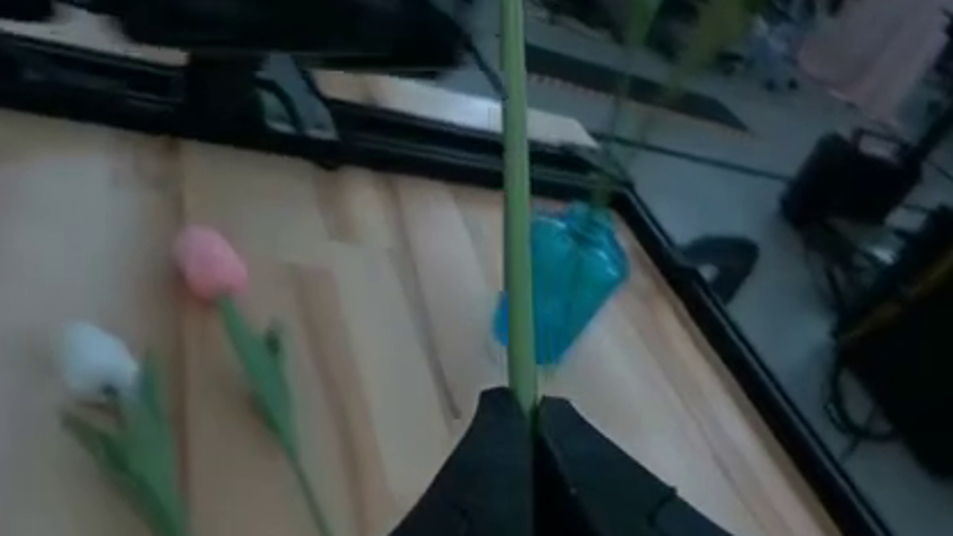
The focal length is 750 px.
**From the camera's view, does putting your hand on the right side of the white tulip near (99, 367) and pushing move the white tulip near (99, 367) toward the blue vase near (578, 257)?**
No

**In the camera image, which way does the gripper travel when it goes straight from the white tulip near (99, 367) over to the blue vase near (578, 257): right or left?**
Right

